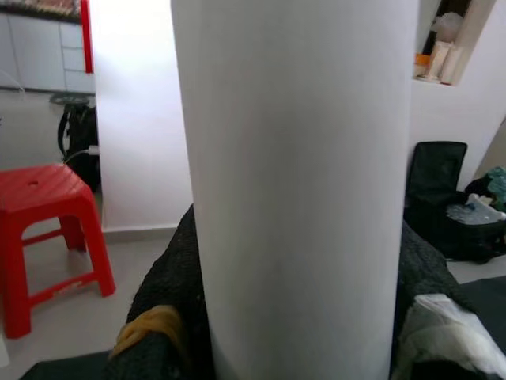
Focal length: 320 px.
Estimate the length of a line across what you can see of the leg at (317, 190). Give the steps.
Physical span ~ 4.1 cm
Opposite edges: (192, 190), (403, 190)
Span in the image = 403 - 192 = 211 px
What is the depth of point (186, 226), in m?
0.08
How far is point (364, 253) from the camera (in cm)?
5.7
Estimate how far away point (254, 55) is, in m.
0.05
